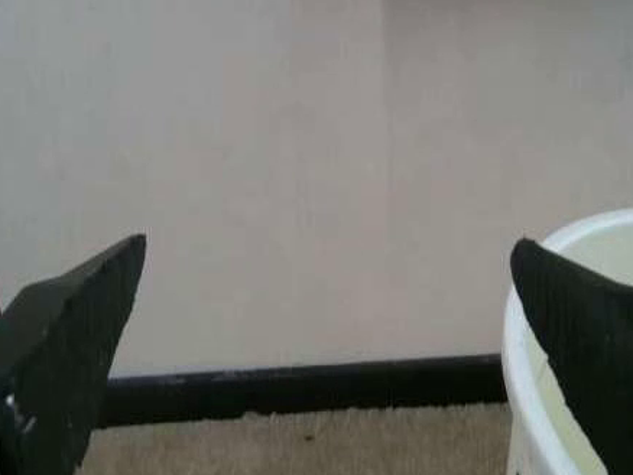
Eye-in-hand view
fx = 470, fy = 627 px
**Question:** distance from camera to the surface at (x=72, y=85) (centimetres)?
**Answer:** I'd estimate 41.5cm.

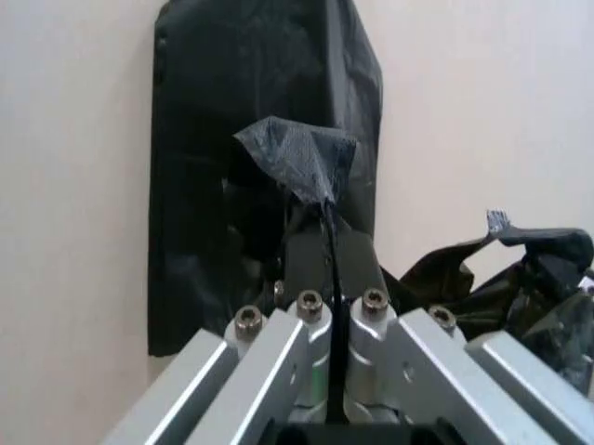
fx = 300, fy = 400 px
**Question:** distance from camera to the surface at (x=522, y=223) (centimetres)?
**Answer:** I'd estimate 71.6cm.

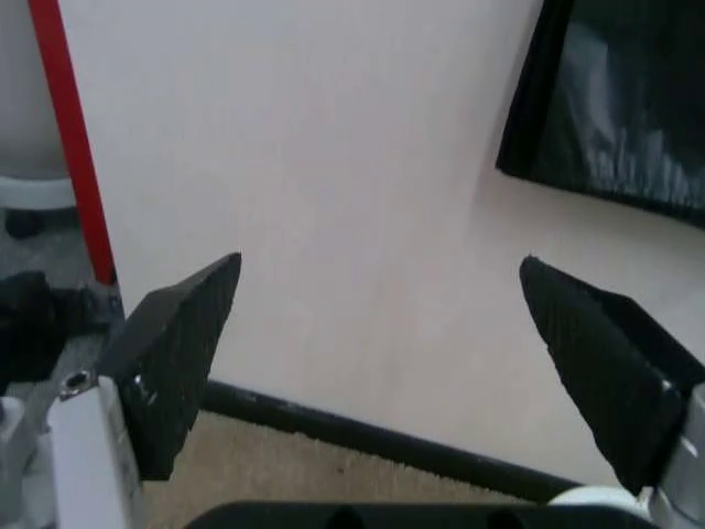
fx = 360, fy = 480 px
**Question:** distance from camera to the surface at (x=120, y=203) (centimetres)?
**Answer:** I'd estimate 42.2cm.

